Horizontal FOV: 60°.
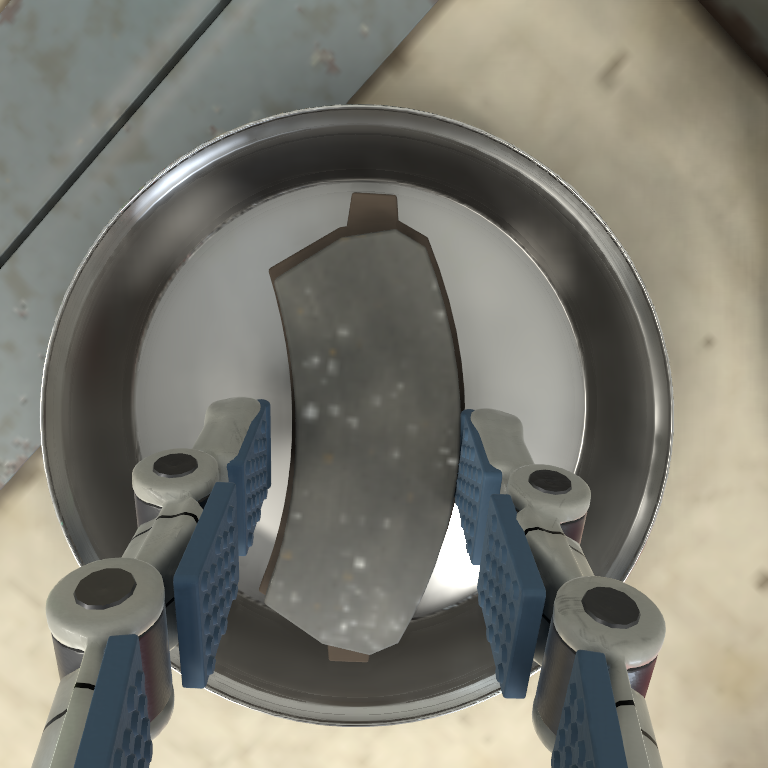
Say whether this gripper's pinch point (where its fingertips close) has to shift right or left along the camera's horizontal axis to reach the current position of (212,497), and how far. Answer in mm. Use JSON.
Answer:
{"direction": "left", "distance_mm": 25}

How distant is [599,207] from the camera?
19.4 centimetres

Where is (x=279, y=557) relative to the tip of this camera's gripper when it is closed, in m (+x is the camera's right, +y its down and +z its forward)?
(-0.019, 0.018, 0.014)

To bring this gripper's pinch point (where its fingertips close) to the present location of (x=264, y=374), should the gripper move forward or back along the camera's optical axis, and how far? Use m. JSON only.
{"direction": "forward", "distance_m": 0.047}

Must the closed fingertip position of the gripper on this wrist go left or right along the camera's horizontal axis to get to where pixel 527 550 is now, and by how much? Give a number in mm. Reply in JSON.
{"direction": "right", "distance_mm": 27}

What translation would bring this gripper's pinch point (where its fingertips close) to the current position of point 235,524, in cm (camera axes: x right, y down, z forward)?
(-2.2, 0.3, -1.8)

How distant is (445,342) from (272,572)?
0.07m

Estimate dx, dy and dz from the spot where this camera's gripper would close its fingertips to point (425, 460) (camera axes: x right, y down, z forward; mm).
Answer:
(14, -5, 11)

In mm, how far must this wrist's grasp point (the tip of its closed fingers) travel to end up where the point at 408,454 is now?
16

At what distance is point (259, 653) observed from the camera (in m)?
0.18

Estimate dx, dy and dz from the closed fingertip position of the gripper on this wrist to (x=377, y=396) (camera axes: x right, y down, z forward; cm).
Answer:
(0.3, -1.9, 0.8)

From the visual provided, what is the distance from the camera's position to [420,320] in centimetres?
14.4

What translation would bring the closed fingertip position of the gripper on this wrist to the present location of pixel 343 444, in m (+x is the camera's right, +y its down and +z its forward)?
(-0.005, -0.008, 0.010)

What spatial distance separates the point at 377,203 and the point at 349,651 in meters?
0.11

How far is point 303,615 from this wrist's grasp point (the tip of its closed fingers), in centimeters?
3.8

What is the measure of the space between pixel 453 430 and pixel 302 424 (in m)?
0.03

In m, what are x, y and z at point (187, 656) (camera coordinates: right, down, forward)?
(-0.030, 0.041, 0.101)

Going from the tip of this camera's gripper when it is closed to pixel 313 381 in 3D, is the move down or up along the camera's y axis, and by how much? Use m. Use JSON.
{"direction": "up", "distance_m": 0.022}

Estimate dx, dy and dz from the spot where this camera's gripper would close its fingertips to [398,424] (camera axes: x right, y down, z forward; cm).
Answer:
(0.8, -1.3, 0.9)

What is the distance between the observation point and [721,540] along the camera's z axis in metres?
0.21
